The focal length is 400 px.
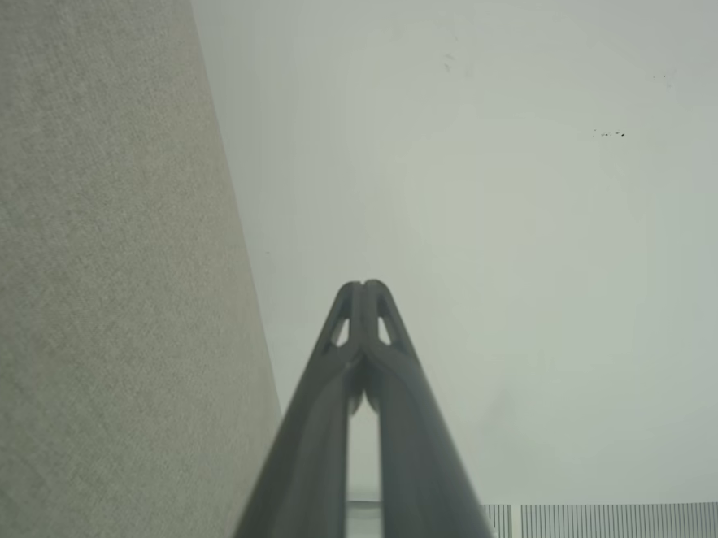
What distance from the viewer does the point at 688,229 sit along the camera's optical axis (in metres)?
0.607

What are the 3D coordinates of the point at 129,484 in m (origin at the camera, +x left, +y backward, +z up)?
(0.129, -0.227, -0.122)

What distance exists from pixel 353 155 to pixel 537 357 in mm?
535

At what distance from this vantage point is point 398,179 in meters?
0.624

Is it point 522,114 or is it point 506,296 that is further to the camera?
point 506,296

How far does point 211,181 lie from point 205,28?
32.5 centimetres

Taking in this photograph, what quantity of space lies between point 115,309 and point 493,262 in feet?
1.987

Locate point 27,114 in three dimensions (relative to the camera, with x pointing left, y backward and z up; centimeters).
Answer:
(13.2, -15.8, 6.2)

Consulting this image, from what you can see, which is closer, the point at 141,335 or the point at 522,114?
the point at 141,335

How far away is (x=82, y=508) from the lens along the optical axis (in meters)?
0.192

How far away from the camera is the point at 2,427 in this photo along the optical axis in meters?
0.153

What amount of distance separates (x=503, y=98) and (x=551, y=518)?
3.515ft

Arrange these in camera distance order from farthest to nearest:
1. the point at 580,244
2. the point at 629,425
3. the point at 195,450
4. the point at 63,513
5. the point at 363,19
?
the point at 629,425 > the point at 580,244 > the point at 363,19 > the point at 195,450 > the point at 63,513

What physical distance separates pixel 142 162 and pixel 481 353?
715 mm

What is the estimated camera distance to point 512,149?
580 millimetres

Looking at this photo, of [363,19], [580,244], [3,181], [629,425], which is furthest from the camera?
[629,425]

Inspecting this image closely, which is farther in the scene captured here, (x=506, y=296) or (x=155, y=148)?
(x=506, y=296)

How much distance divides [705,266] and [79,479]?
0.857 m

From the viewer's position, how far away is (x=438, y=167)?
0.605 m

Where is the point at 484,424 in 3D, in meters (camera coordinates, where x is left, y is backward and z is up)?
(-0.281, -0.879, -0.349)

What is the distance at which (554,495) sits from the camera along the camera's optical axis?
991mm

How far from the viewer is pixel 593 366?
2.543 feet

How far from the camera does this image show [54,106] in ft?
0.562
